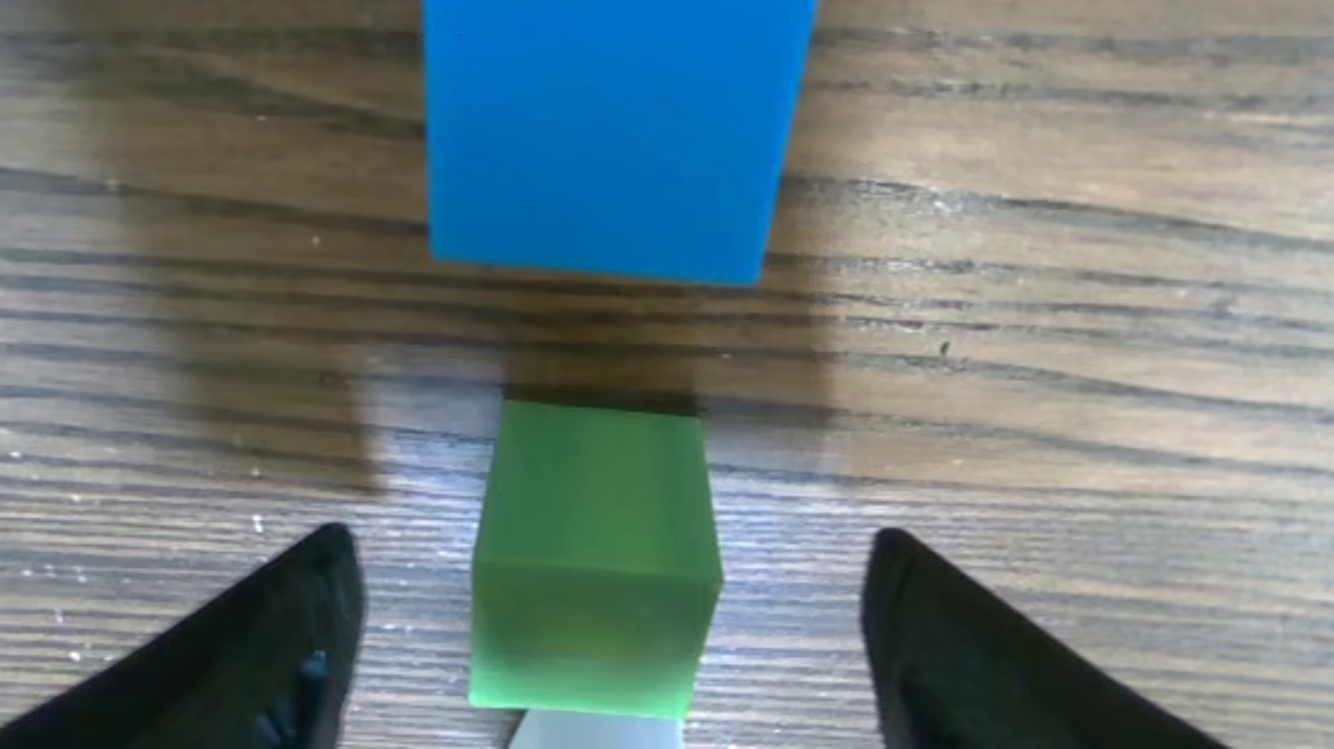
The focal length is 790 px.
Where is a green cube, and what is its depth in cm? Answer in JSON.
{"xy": [598, 567], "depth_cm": 8.0}
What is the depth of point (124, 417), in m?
0.10
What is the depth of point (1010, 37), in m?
0.08
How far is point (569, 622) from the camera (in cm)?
8.4
